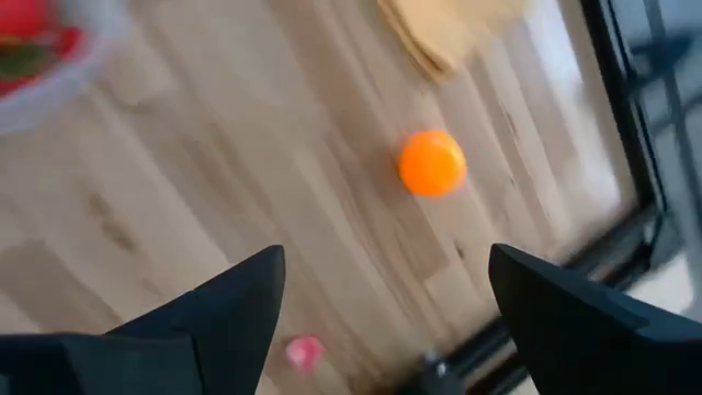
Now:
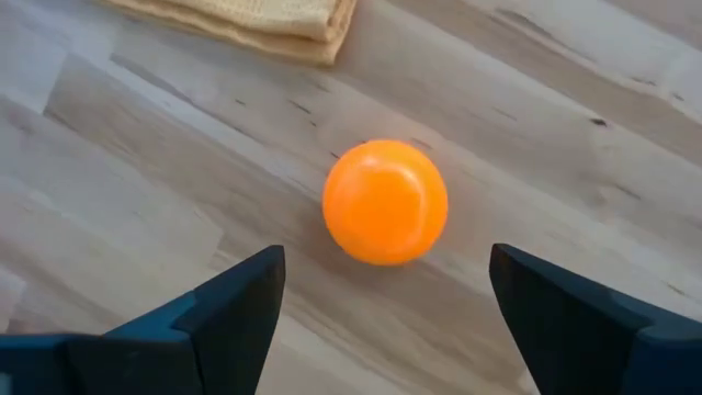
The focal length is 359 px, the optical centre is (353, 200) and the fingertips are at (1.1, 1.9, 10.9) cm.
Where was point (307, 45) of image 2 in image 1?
[435, 71]
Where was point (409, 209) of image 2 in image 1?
[449, 172]
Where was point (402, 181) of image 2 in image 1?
[452, 160]
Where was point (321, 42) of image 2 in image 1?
[442, 73]
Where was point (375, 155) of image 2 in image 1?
[439, 139]
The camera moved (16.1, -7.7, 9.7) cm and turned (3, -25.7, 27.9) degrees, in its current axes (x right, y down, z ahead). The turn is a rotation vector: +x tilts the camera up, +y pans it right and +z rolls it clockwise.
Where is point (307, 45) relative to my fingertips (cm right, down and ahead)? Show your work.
Match in image 1: (435, 71)
Lens distortion: small
Without the rotation = (435, 71) rotated by (-3, 25.7, -27.9) degrees = (540, 1)
Disparity in x = 540 − 307 = 233 px
Pixels from centre = 540 − 353 = 187 px
Depth = (focal length × move right − pixels from centre × move ahead) / disparity = (359 × 16.1 − 187 × 9.7) / 233 = (5779.9 − 1813.9) / 233 = 3966 / 233 = 17.0 cm
Right of the camera = (x − centre x) × depth / focal length = (307 − 353) × 17.0 / 359 = -2.2 cm
Down from the camera = (y − centre y) × depth / focal length = (45 − 200) × 17.0 / 359 = -7.3 cm
From the fingertips = (right, down, depth) − fingertips = (-2.2, -7.3, 17.0) − (1.1, 1.9, 10.9) = (-3.3, -9.2, 6.1) cm
Between the fingers? no
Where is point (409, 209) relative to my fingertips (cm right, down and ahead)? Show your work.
Match in image 1: (449, 172)
Lens distortion: small
Without the rotation = (449, 172) rotated by (-3, 25.7, -27.9) degrees = (623, 89)
Disparity in x = 623 − 409 = 214 px
Pixels from centre = 623 − 353 = 270 px
Depth = (focal length × move right − pixels from centre × move ahead) / disparity = (359 × 16.1 − 270 × 9.7) / 214 = (5779.9 − 2619) / 214 = 3160.9 / 214 = 14.8 cm
Right of the camera = (x − centre x) × depth / focal length = (409 − 353) × 14.8 / 359 = 2.3 cm
Down from the camera = (y − centre y) × depth / focal length = (209 − 200) × 14.8 / 359 = 0.4 cm
From the fingertips = (right, down, depth) − fingertips = (2.3, 0.4, 14.8) − (1.1, 1.9, 10.9) = (1.2, -1.5, 3.9) cm
Between the fingers? no
